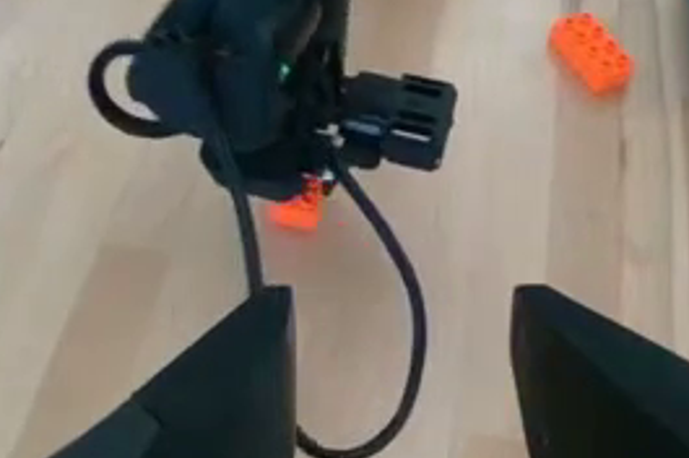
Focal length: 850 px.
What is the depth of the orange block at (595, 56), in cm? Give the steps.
Physical span: about 7.3 cm
Edges: (561, 18), (621, 86)
Span in pixels = sqrt((621 - 561)^2 + (86 - 18)^2) = 91 px
Depth = focal length * physical span / span in pixels = 850 * 7.3 / 91 = 68.2 cm
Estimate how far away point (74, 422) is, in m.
0.48
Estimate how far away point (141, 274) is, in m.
0.53
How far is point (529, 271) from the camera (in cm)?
54.6
